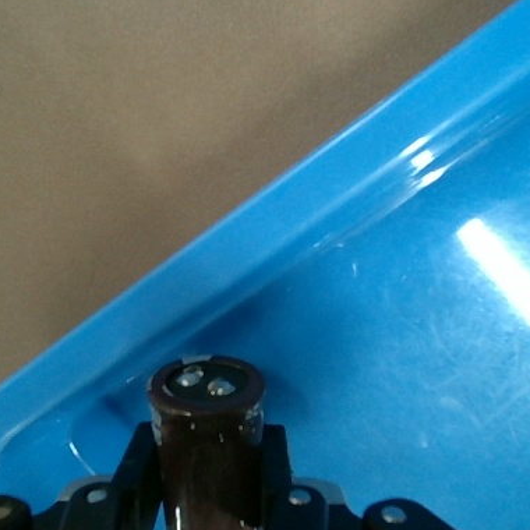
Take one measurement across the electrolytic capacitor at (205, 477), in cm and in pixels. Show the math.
Physical size ~ 2.4 cm
Endpoints: (163, 477), (260, 477)
Size in pixels = 260 - 163 = 97 px
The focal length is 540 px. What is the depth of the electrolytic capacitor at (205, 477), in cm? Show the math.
Depth = focal length * physical size / size in pixels = 540 * 2.4 / 97 = 13.4 cm
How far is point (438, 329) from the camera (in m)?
0.153
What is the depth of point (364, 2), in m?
0.137
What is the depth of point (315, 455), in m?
0.167
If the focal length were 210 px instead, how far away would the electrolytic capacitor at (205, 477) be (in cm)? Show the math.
Depth = focal length * physical size / size in pixels = 210 * 2.4 / 97 = 5.2 cm
